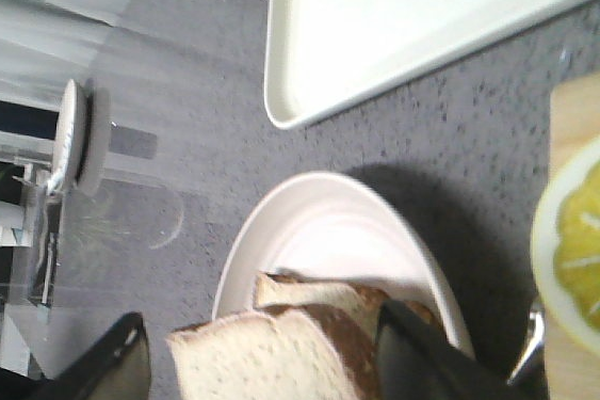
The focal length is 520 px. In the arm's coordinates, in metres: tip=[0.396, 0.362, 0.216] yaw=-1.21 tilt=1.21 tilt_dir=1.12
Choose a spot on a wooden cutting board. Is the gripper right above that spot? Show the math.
Wooden cutting board: at (572, 369)
Going straight down, the gripper lands at: (529, 362)
Gap right in the image ≈ 0.014 m
Gap up in the image ≈ -0.003 m
Image right, in the arm's axes = (cos(yaw), sin(yaw)) = (cos(-1.21), sin(-1.21)) = (0.353, -0.936)
Image up, in the arm's axes = (-sin(yaw), cos(yaw)) = (0.936, 0.353)
Move = gap right × image right + gap up × image up = 0.014 × (0.353, -0.936) + (-0.003) × (0.936, 0.353) = (0.002, -0.014) m
Target = tip + move = (0.396, 0.362) + (0.002, -0.014) = (0.398, 0.348) m
Length of the move = √(0.002² + (-0.014)²) = 0.014 m
Lined up (within 0.02 m)? 0.014 < 0.02, so yes
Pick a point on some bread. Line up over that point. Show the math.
Bread: at (278, 380)
Going straight down, the gripper lands at: (529, 362)
Gap right in the image ≈ -0.076 m
Gap up in the image ≈ -0.001 m
Image right, in the arm's axes = (cos(yaw), sin(yaw)) = (cos(-1.21), sin(-1.21)) = (0.353, -0.936)
Image up, in the arm's axes = (-sin(yaw), cos(yaw)) = (0.936, 0.353)
Move = gap right × image right + gap up × image up = -0.076 × (0.353, -0.936) + (-0.001) × (0.936, 0.353) = (-0.028, 0.071) m
Target = tip + move = (0.396, 0.362) + (-0.028, 0.071) = (0.368, 0.433) m
Length of the move = √((-0.028)² + 0.071²) = 0.076 m
Lined up before moving (within 0.02 m)? 0.076 ≥ 0.02, so no
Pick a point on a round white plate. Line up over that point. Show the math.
Round white plate: at (321, 225)
Going straight down, the gripper lands at: (529, 362)
Gap right in the image ≈ -0.094 m
Gap up in the image ≈ 0.073 m
Image right, in the arm's axes = (cos(yaw), sin(yaw)) = (cos(-1.21), sin(-1.21)) = (0.353, -0.936)
Image up, in the arm's axes = (-sin(yaw), cos(yaw)) = (0.936, 0.353)
Move = gap right × image right + gap up × image up = -0.094 × (0.353, -0.936) + 0.073 × (0.936, 0.353) = (0.035, 0.114) m
Target = tip + move = (0.396, 0.362) + (0.035, 0.114) = (0.431, 0.476) m
Length of the move = √(0.035² + 0.114²) = 0.119 m
Lined up before moving (within 0.02 m)? 0.119 ≥ 0.02, so no
